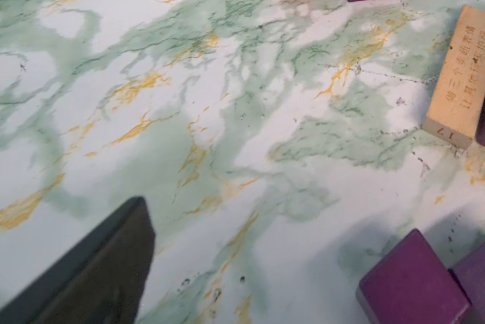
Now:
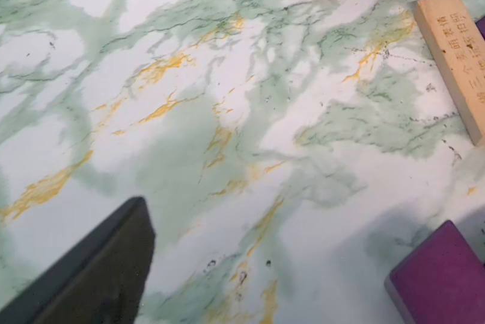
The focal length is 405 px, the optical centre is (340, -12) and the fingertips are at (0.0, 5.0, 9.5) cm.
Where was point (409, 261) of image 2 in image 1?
[378, 269]
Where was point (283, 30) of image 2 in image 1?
[257, 48]
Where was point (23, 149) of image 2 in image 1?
out of view
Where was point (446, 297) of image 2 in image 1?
[412, 303]
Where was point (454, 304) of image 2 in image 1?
[420, 309]
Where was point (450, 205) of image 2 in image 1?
[418, 214]
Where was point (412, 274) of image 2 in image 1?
[381, 282]
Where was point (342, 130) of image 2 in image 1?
[315, 145]
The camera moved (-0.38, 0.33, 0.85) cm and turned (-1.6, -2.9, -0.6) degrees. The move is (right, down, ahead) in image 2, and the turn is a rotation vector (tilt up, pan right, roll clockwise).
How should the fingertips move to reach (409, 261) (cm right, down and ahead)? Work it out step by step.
In image 1: (378, 269)
Lens distortion: small
Without the rotation = (378, 269) rotated by (1.6, 2.9, 0.6) degrees = (395, 255)
Disparity in x = 395 - 409 = -14 px
Pixels from centre = 395 - 340 = 55 px
Depth = (focal length * move right - pixels from centre * move ahead) / disparity = (405 * (-0.38) - 55 * 0.85) / (-14) = (-153.9 - 46.75) / (-14) = -200.65 / (-14) = 14.3 cm
Right of the camera ≈ 2.5 cm
Down from the camera ≈ 9.0 cm
From the fingertips = (right, down, depth) - fingertips = (2.5, 9.0, 14.3) - (0.0, 5.0, 9.5) = (2.5, 4.0, 4.8) cm
Between the fingers? no
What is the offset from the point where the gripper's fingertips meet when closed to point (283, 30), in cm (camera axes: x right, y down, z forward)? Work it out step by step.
In image 1: (257, 48)
Lens distortion: small
Without the rotation = (257, 48) rotated by (1.6, 2.9, 0.6) degrees = (278, 35)
Disparity in x = 278 - 283 = -5 px, too small to triangulate
Depth by eye ≈ 23.4 cm
Right of the camera = (x - centre x) * depth / focal length = (283 - 340) * 23.4 / 405 = -3.3 cm
Down from the camera = (y - centre y) * depth / focal length = (30 - (-12)) * 23.4 / 405 = 2.4 cm
From the fingertips = (right, down, depth) - fingertips = (-3.3, 2.4, 23.4) - (0.0, 5.0, 9.5) = (-3.3, -2.6, 13.9) cm
Between the fingers? no
